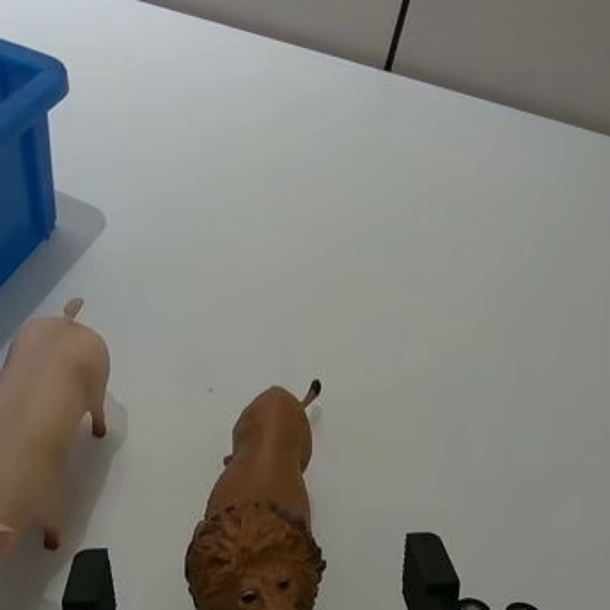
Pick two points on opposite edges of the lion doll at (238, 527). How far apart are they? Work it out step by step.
Real size: about 2.7 cm
Endpoints: (196, 529), (309, 526)
Size in the image = sqrt((309 - 196)^2 + (529 - 526)^2) = 113 px
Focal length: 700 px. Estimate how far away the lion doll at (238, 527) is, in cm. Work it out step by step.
Distance from the camera = focal length * real size / size in the image = 700 * 2.7 / 113 = 16.7 cm
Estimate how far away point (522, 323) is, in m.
0.31
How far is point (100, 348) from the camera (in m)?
0.22
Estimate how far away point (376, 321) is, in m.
0.30
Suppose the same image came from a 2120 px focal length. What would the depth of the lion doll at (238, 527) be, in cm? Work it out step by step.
Distance from the camera = focal length * real size / size in the image = 2120 * 2.7 / 113 = 50.7 cm
